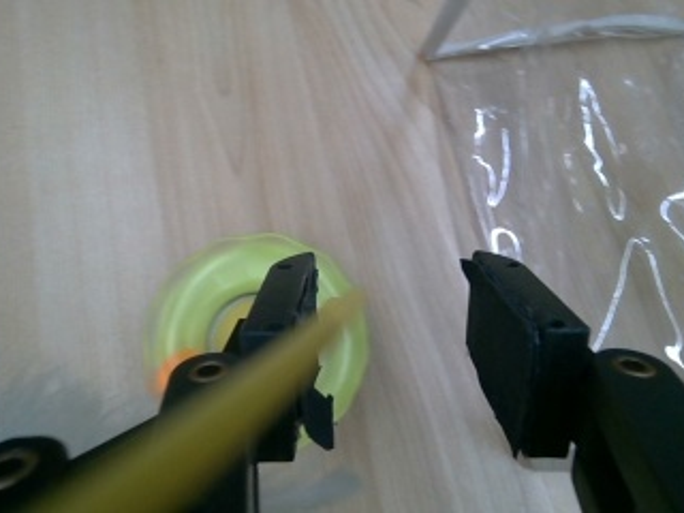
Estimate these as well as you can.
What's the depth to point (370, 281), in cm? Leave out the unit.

24

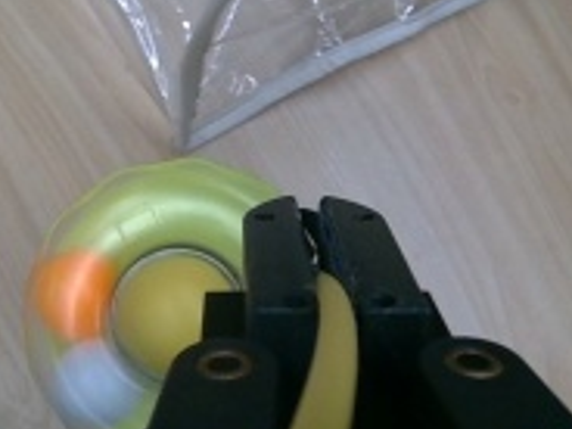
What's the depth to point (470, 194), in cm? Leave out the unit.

37

